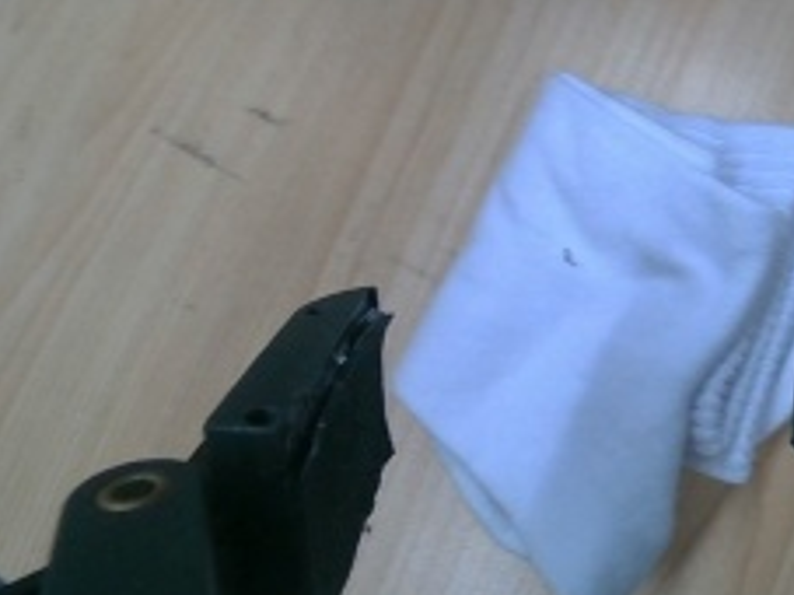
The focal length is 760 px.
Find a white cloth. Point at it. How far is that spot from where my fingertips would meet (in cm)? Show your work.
Where the fingertips would meet: at (583, 341), depth: about 11.2 cm
White cloth: at (599, 369), depth: about 15.5 cm
Forward = object depth - fingertip depth = 15.5 - 11.2 = 4.3 cm
Right of the fingertips: about 0.7 cm
Down from the fingertips: about 0.8 cm
Straight-line distance = sqrt(forward^2 + right^2 + down^2) = sqrt(4.3^2 + 0.7^2 + 0.8^2) = 4.4 cm
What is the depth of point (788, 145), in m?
0.153
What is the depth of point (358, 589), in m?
0.201
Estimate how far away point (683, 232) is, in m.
0.150
